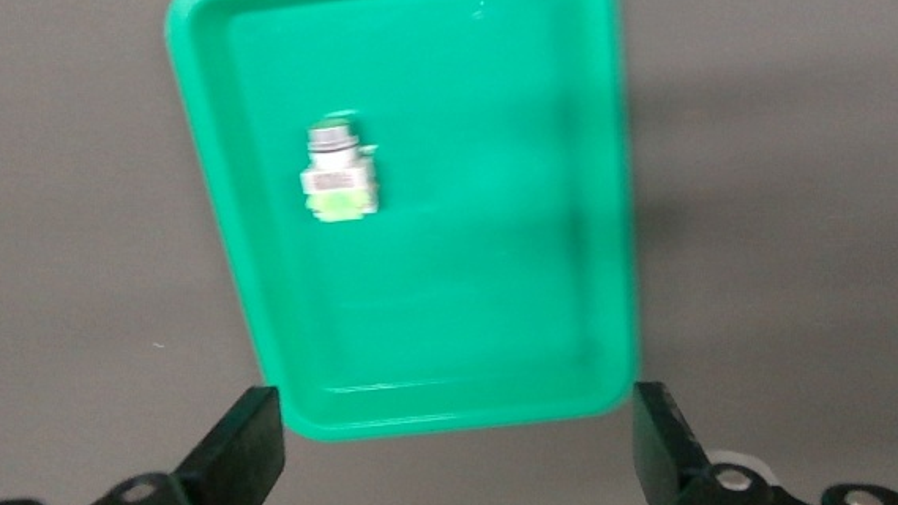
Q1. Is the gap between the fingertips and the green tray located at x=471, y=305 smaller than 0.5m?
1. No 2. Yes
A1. 2.

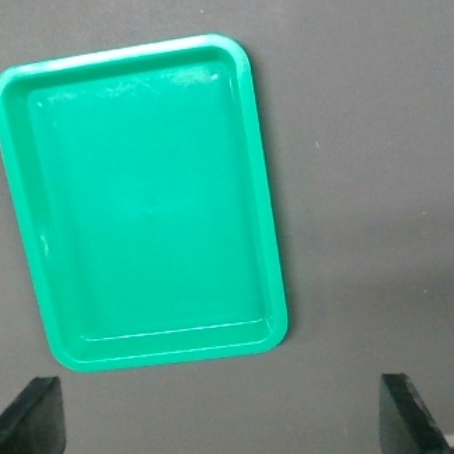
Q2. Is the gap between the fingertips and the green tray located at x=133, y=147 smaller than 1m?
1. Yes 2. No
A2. 1.

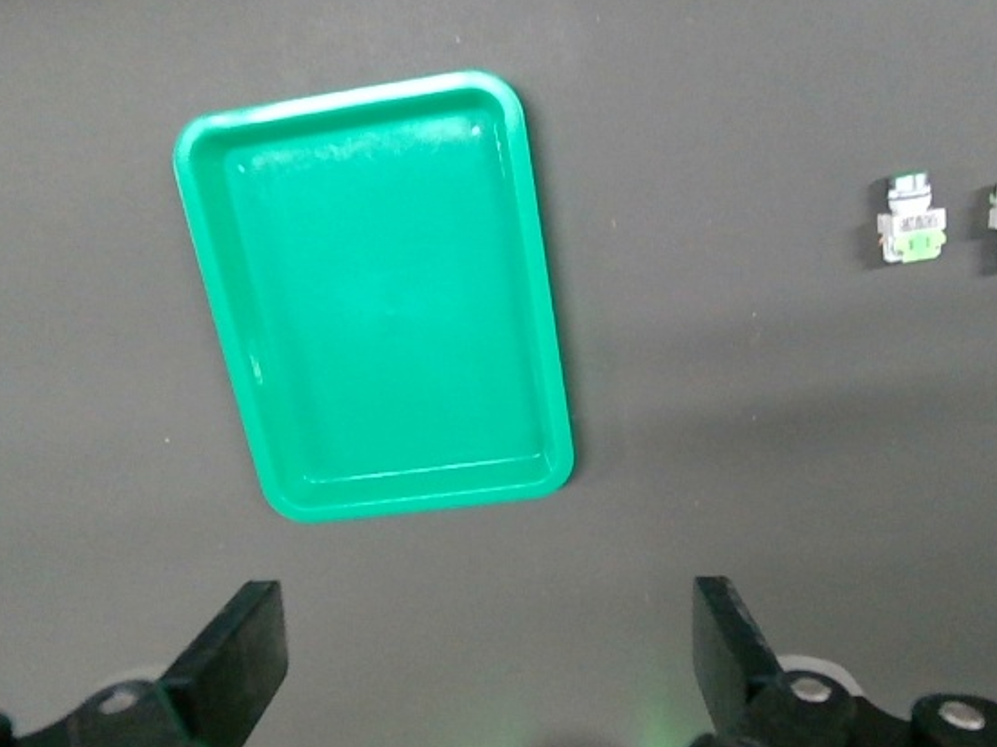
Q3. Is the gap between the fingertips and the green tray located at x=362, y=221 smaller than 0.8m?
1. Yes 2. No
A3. 1.

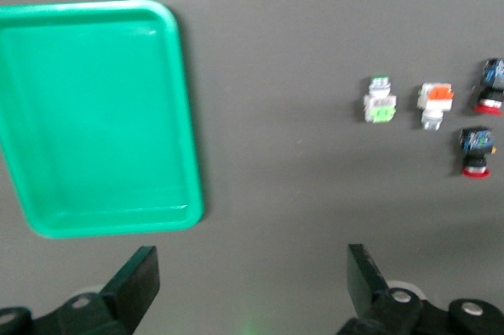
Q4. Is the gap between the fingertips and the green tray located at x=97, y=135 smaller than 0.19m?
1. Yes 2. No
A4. 2.

